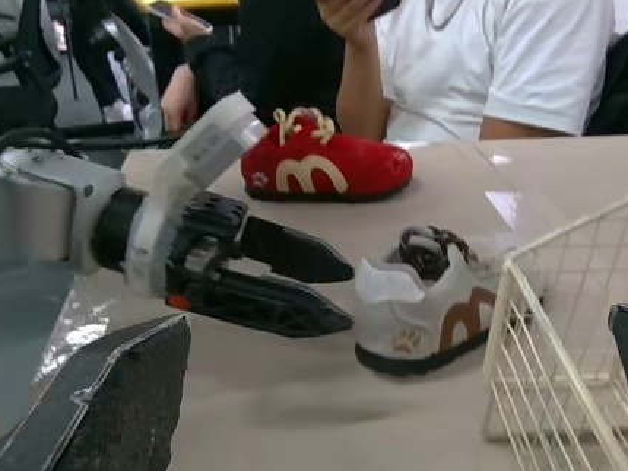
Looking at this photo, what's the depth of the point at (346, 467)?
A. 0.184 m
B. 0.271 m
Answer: B.
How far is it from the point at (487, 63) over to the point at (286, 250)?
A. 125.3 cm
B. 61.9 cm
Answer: B.
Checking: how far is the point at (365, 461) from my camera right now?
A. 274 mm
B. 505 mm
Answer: A.
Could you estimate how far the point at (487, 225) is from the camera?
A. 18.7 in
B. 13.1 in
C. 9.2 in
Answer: A.
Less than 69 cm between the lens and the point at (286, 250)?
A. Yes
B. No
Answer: A.
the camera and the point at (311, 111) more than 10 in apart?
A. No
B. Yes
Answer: B.
